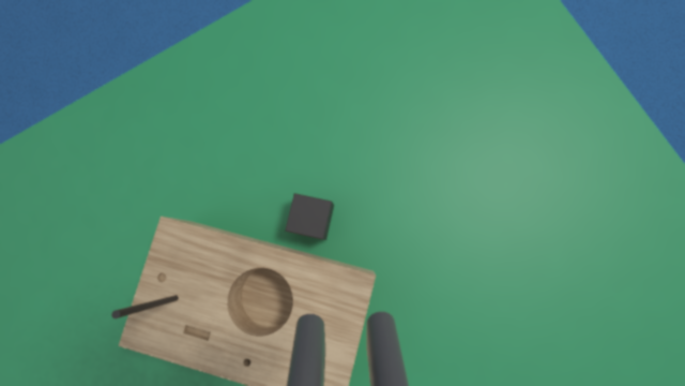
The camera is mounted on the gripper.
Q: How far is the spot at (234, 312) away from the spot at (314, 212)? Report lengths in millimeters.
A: About 89 millimetres
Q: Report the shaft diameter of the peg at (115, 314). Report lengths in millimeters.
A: About 4 millimetres
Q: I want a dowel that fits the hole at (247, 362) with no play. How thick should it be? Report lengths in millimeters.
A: About 5 millimetres
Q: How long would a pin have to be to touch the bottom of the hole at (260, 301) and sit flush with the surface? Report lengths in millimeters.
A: About 32 millimetres
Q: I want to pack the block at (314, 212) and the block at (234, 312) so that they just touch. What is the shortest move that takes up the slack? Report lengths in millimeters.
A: About 12 millimetres
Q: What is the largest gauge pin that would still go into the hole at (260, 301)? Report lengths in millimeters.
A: About 45 millimetres
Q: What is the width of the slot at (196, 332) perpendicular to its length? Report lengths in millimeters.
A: About 6 millimetres
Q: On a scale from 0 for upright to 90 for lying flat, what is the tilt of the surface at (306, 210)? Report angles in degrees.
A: About 90 deg
